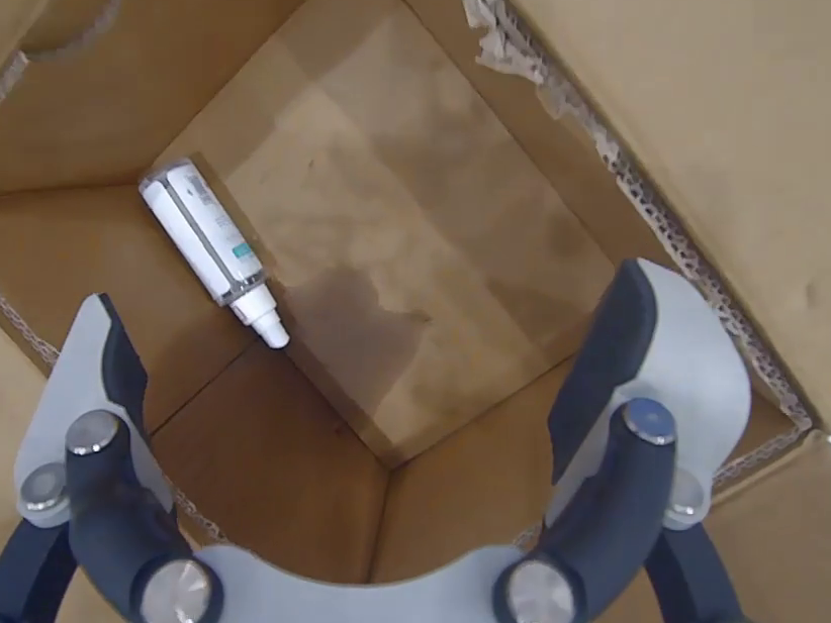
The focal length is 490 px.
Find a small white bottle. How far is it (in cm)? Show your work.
Position in the image: (178, 193)
Edge pixels: (161, 170), (282, 346)
Apparent size = √((282 - 161)² + (346 - 170)²) = 214 px
Physical size ≈ 13.9 cm
Distance = focal length · physical size / apparent size = 490 · 13.9 / 214 = 31.8 cm
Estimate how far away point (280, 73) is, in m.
0.317
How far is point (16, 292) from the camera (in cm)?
22.2
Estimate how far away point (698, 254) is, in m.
0.153
